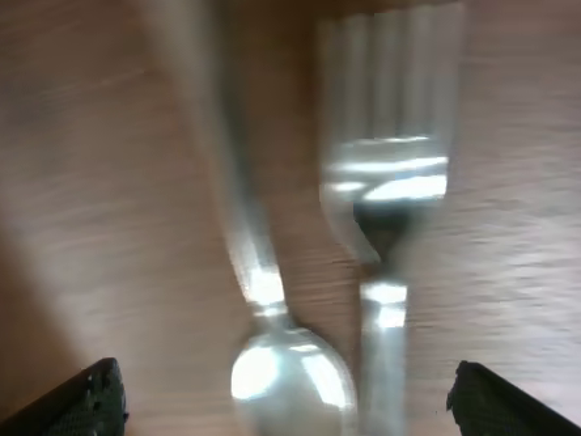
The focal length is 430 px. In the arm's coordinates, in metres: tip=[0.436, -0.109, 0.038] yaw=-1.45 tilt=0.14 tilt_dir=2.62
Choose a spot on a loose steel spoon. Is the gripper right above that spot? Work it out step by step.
Loose steel spoon: at (279, 373)
Going straight down, the gripper lands at: (299, 260)
Error right in the picture ≈ -0.006 m
Error up in the picture ≈ -0.053 m
Picture right, in the arm's axes = (cos(yaw), sin(yaw)) = (cos(-1.45), sin(-1.45)) = (0.121, -0.993)
Picture up, in the arm's axes = (-sin(yaw), cos(yaw)) = (0.993, 0.121)
Move = error right × picture right + error up × picture up = -0.006 × (0.121, -0.993) + (-0.053) × (0.993, 0.121) = (-0.053, 0.000) m
Goal = tip + move = (0.436, -0.109) + (-0.053, 0.000) = (0.383, -0.109) m
Distance to move = √((-0.053)² + 0.000²) = 0.053 m
Lined up (within 0.02 m)? 0.053 ≥ 0.02, so no
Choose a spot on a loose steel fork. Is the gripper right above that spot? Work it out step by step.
Loose steel fork: at (389, 255)
Going straight down, the gripper lands at: (299, 260)
Error right in the picture ≈ 0.028 m
Error up in the picture ≈ 0.005 m
Picture right, in the arm's axes = (cos(yaw), sin(yaw)) = (cos(-1.45), sin(-1.45)) = (0.121, -0.993)
Picture up, in the arm's axes = (-sin(yaw), cos(yaw)) = (0.993, 0.121)
Move = error right × picture right + error up × picture up = 0.028 × (0.121, -0.993) + 0.005 × (0.993, 0.121) = (0.008, -0.027) m
Goal = tip + move = (0.436, -0.109) + (0.008, -0.027) = (0.444, -0.136) m
Distance to move = √(0.008² + (-0.027)²) = 0.028 m
Lined up (within 0.02 m)? 0.028 ≥ 0.02, so no
